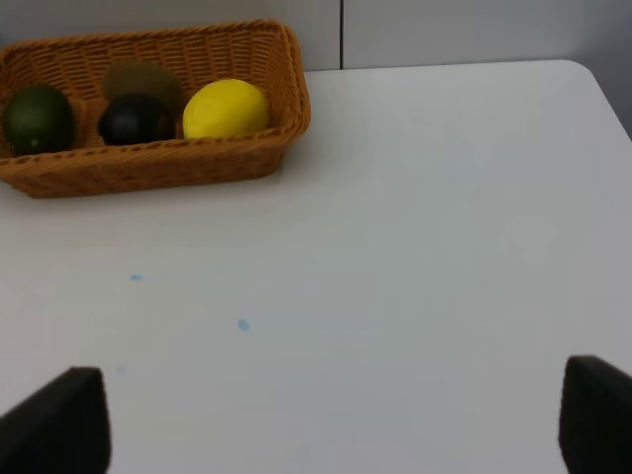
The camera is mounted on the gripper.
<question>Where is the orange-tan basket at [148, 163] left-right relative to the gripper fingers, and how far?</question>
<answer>Left by 13.9 cm.</answer>
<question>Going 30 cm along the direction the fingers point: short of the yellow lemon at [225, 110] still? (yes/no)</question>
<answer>Yes.</answer>
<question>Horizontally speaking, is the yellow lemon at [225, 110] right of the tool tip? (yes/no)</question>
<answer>No.</answer>
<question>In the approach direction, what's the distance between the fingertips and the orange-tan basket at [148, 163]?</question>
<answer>37.7 cm.</answer>
